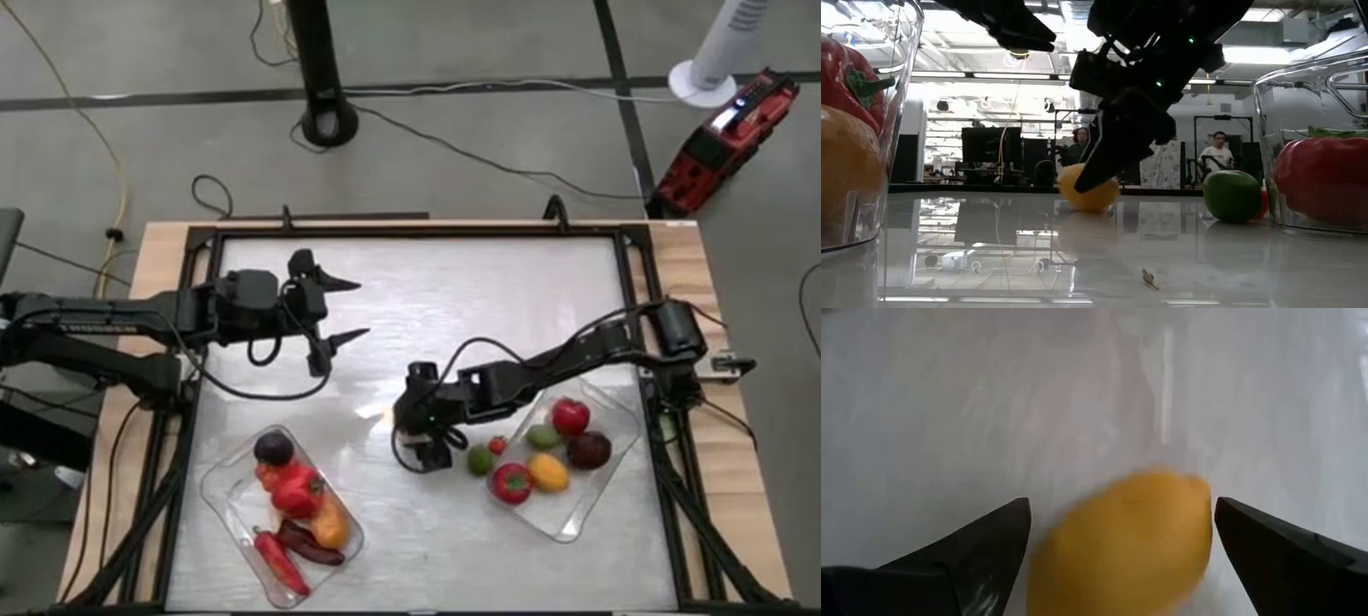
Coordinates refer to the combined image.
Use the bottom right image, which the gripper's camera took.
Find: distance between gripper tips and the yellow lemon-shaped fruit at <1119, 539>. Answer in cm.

1.1 centimetres

